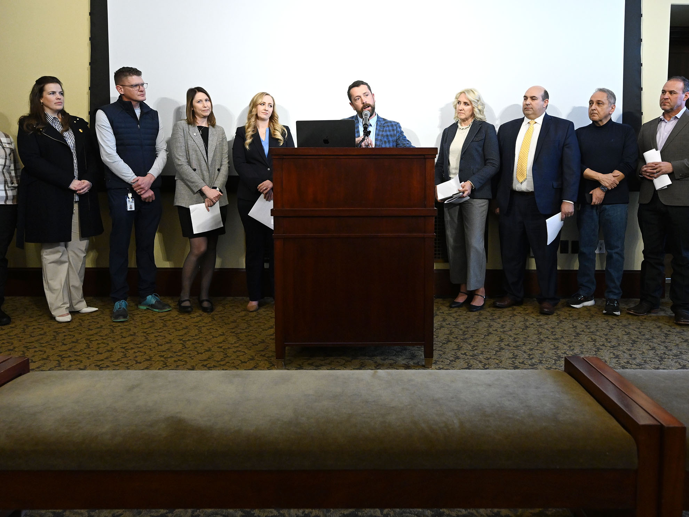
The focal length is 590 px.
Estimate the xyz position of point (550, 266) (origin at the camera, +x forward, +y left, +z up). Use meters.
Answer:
(4.30, -1.54, -0.06)

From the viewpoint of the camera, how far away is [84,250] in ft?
14.1

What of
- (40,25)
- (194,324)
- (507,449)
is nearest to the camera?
(507,449)

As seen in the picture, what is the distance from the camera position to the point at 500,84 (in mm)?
4625

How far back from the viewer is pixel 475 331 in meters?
3.71

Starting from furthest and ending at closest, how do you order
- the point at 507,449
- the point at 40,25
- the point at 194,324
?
the point at 40,25, the point at 194,324, the point at 507,449

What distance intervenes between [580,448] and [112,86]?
15.2ft

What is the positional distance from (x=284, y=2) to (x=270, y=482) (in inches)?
170

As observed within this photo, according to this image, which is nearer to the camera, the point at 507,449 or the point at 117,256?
the point at 507,449

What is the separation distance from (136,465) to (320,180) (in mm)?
1895

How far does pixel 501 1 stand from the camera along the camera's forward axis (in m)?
4.57

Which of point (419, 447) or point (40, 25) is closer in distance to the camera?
point (419, 447)

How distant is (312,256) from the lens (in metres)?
2.86

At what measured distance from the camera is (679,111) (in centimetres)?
403

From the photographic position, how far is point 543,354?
3.16 m

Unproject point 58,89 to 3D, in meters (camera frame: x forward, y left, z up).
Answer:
(3.99, 1.89, 1.12)

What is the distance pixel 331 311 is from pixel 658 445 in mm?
1963

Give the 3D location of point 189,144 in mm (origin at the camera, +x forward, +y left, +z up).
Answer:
(4298, 1112, 824)

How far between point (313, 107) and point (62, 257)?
2145mm

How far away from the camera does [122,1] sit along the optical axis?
4.69 m

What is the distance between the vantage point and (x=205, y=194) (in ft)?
14.1

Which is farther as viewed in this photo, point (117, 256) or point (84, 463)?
point (117, 256)

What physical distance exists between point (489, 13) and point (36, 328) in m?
3.99
